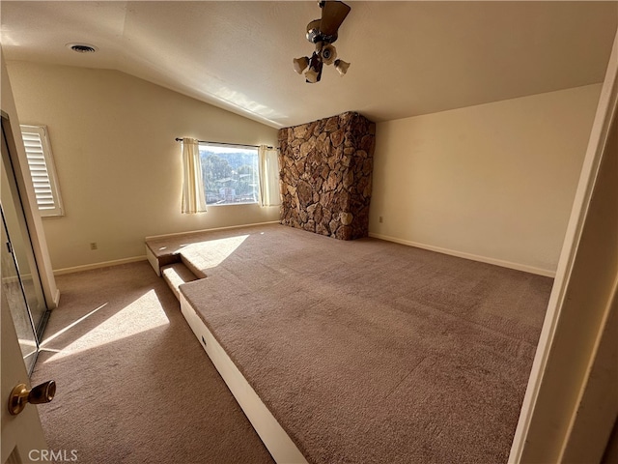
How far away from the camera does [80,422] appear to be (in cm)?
137

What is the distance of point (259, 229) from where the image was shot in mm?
4906

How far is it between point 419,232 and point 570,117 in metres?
2.04

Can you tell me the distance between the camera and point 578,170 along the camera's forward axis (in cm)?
253

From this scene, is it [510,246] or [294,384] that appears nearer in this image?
[294,384]

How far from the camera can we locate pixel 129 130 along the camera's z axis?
3.59 metres

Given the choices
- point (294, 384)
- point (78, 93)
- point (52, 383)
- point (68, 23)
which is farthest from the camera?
point (78, 93)

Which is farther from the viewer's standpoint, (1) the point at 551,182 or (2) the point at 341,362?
(1) the point at 551,182

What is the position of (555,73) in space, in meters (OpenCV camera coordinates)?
(2.32, -1.48, 2.29)

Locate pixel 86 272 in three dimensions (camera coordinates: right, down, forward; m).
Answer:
(-3.08, 0.56, 3.38)

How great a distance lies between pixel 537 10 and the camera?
167 centimetres

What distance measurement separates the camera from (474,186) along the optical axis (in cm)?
324

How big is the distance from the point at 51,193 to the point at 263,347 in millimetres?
3600

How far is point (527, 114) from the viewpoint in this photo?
275 centimetres

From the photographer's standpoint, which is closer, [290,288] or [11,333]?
[11,333]

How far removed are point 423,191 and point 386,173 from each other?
0.72 metres

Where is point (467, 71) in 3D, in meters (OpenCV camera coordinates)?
(1.59, -1.61, 2.44)

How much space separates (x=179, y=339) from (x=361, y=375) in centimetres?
154

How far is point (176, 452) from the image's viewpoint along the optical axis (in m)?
1.22

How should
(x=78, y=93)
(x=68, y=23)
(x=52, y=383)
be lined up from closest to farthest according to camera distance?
(x=52, y=383) < (x=68, y=23) < (x=78, y=93)

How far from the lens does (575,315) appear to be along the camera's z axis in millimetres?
359

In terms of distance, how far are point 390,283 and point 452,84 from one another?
7.56ft

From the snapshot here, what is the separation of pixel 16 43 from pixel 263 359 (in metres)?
3.96
